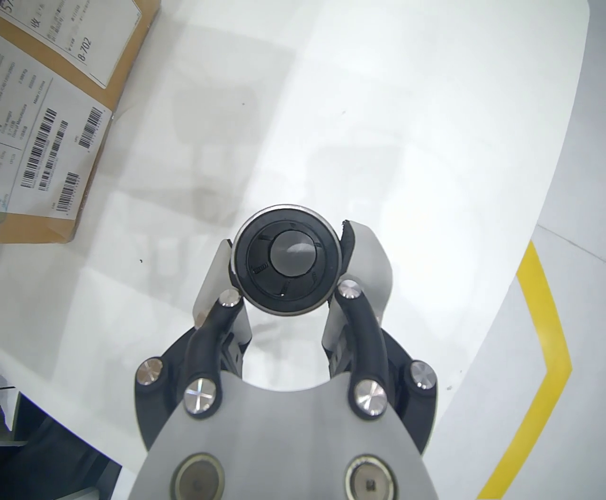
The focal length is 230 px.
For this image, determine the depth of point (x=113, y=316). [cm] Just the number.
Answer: 19.2
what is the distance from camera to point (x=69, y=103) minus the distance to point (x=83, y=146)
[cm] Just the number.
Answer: -2.3
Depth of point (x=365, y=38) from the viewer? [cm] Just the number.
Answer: 17.1
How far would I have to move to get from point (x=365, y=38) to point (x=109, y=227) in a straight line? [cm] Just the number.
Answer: 26.7
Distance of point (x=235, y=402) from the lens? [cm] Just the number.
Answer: 5.7
